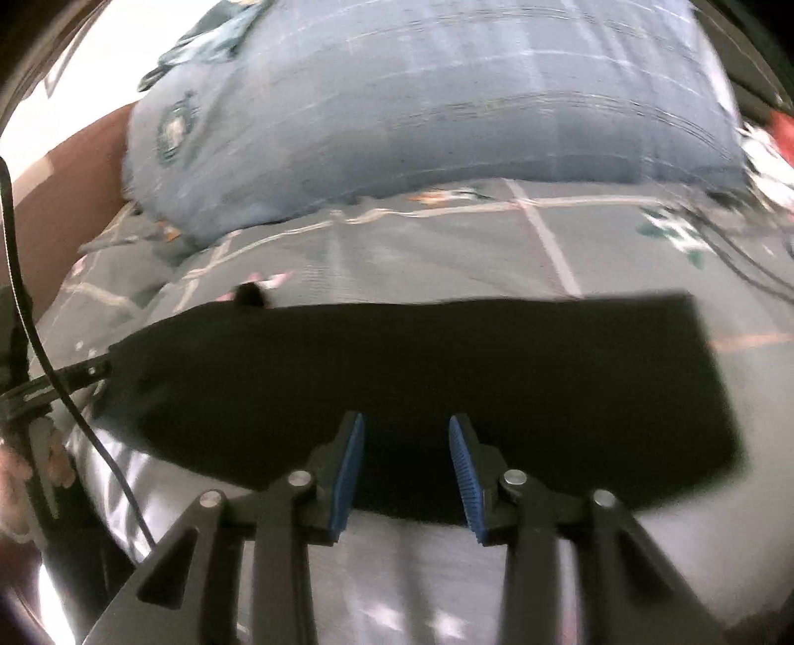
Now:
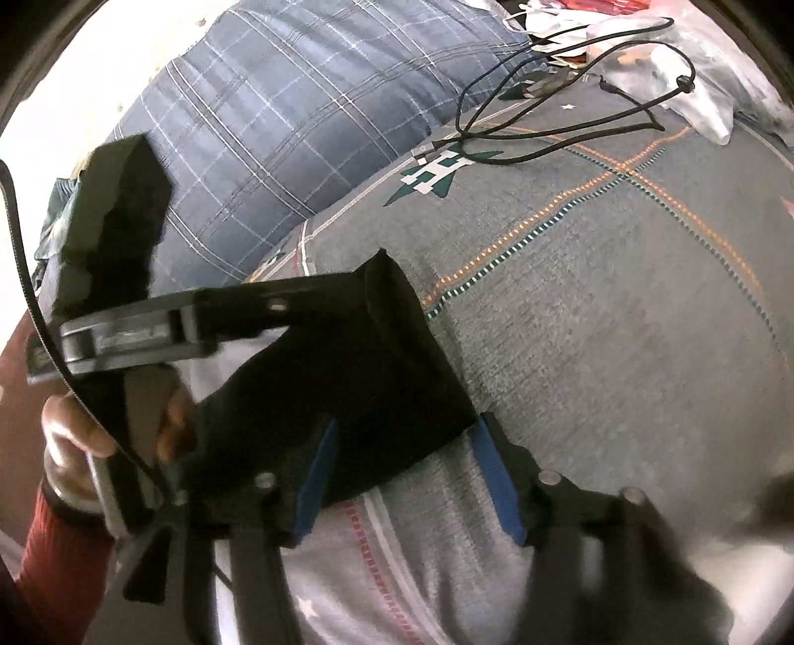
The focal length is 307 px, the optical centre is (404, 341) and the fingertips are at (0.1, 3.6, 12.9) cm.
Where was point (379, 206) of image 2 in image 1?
[630, 228]
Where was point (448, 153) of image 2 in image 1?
[687, 223]
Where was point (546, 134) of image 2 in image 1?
[760, 268]
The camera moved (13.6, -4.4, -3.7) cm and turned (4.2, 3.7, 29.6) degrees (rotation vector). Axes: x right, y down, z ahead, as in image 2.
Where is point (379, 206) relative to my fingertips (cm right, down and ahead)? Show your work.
In image 1: (630, 228)
Lens distortion: too large to triangulate
Estimated depth ≈ 25.7 cm
Right of the camera ≈ -2.2 cm
Down from the camera ≈ -12.2 cm
Offset = (right, down, depth) - fingertips = (-2.2, -12.2, 25.7) - (0.1, 3.6, 12.9) = (-2.3, -15.8, 12.8) cm
Between the fingers? no
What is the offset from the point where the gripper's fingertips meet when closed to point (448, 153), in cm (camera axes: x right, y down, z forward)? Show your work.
In image 1: (687, 223)
Lens distortion: too large to triangulate
Estimated depth ≈ 25.2 cm
Right of the camera ≈ 4.2 cm
Down from the camera ≈ -18.0 cm
Offset = (right, down, depth) - fingertips = (4.2, -18.0, 25.2) - (0.1, 3.6, 12.9) = (4.1, -21.6, 12.3) cm
Between the fingers? no
